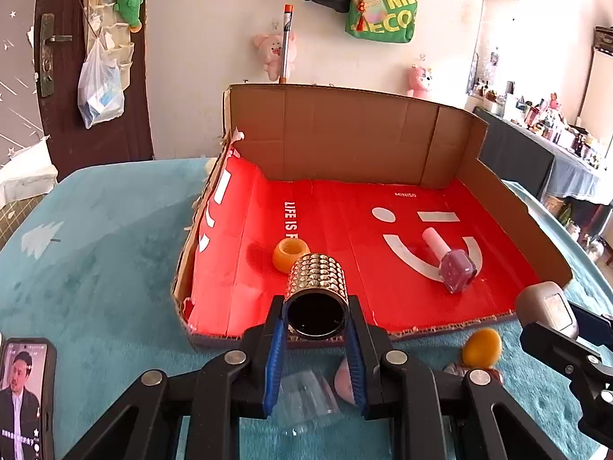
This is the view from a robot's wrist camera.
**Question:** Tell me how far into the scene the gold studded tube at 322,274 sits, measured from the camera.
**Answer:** About 11.1 centimeters.

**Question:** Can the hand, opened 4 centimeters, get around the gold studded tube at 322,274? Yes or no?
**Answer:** Yes

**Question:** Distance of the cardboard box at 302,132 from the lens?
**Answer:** Maybe 34.8 centimeters.

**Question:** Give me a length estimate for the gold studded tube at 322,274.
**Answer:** around 3.7 centimeters

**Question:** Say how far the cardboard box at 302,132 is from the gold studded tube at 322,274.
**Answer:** I get 28.1 centimeters.

